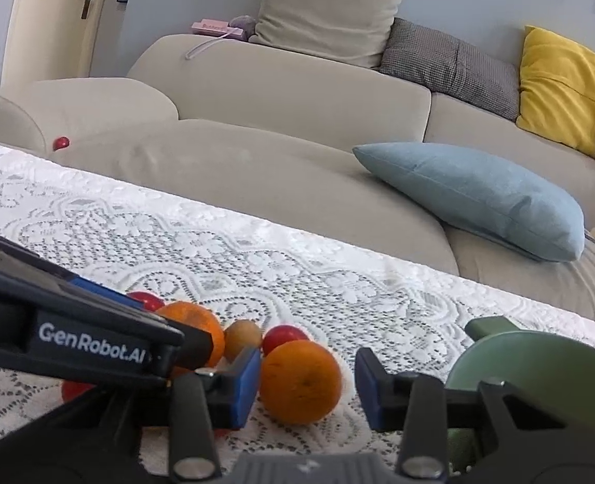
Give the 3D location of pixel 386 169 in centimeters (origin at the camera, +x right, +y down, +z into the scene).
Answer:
(16.0, -13.3, 68.9)

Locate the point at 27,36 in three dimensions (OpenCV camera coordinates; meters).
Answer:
(-1.661, -1.288, 1.711)

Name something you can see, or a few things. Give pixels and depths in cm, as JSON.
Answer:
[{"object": "green bowl", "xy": [575, 371], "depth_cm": 17.4}]

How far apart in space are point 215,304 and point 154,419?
19.5cm

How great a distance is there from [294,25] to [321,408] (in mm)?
1228

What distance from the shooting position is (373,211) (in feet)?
1.955

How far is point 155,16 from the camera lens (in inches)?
50.43

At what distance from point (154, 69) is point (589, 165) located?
1509 millimetres

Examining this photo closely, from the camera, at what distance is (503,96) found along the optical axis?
3.544ft

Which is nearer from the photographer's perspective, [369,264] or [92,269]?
[92,269]

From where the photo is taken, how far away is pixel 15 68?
172.7 centimetres

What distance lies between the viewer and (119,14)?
7.312ft

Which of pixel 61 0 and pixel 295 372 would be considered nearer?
pixel 295 372

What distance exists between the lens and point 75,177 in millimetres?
455

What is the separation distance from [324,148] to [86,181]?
0.600 metres

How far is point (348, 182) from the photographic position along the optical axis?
26.62 inches

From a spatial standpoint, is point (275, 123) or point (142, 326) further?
point (275, 123)

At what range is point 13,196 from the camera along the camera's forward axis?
366 millimetres
